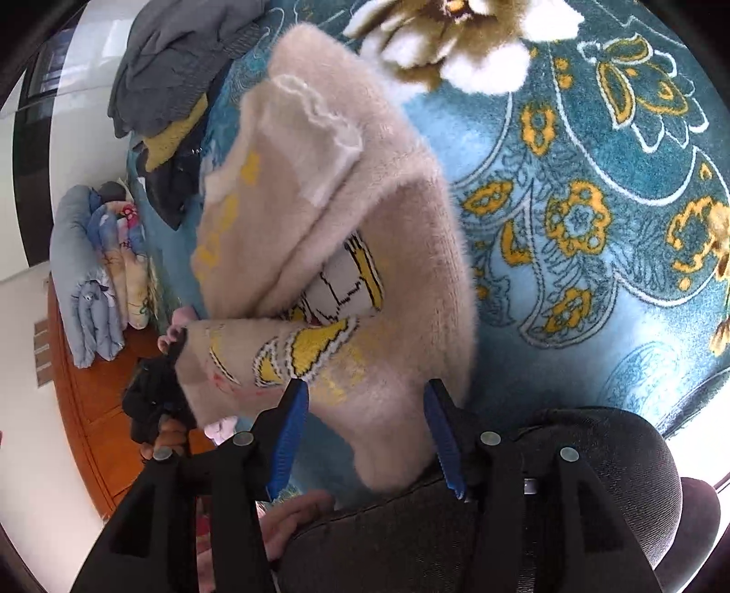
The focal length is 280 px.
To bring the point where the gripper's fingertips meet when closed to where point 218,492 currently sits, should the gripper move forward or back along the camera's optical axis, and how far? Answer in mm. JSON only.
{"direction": "back", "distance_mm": 76}

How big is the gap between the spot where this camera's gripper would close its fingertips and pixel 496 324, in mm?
78

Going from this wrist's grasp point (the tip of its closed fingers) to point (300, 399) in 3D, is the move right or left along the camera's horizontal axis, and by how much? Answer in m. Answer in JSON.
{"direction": "left", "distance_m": 0.026}

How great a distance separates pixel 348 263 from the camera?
0.575 ft

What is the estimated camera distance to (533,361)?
131 mm

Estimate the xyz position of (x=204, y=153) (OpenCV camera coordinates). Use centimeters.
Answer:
(-23.1, -23.1, 30.8)

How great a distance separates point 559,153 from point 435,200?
2.72 inches

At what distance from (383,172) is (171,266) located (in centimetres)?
63.9

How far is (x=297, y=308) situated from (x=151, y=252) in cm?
80.2

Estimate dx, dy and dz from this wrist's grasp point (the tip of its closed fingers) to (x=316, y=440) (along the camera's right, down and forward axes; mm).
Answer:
(-56, 113, 170)

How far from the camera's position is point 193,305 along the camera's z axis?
0.487 meters

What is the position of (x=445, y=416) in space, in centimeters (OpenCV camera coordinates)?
(2.8, 3.6, 9.0)

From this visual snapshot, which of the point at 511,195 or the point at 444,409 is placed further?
the point at 511,195

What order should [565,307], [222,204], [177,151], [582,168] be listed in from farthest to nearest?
[177,151] > [222,204] > [565,307] > [582,168]

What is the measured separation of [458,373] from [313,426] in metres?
0.217

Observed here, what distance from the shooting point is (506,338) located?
0.453 ft

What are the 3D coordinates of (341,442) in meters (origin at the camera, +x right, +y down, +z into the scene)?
(-0.023, 0.133, 0.266)

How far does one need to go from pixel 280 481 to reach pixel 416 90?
19.4 centimetres

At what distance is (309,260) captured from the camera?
0.181 meters

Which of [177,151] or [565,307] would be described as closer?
[565,307]

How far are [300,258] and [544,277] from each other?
0.148 m

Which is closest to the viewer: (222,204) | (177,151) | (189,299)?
(222,204)

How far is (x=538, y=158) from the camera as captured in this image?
0.326ft

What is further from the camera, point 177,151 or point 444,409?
point 177,151

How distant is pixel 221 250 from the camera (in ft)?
0.812

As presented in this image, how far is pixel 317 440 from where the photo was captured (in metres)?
0.298

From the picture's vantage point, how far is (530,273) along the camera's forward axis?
121 mm
